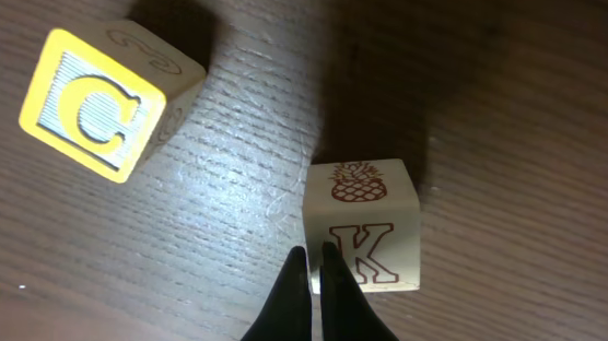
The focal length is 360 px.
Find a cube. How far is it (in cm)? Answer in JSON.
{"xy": [116, 85], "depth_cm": 8.2}
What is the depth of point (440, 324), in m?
0.141
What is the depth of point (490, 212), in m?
0.121
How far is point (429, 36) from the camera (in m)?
0.101
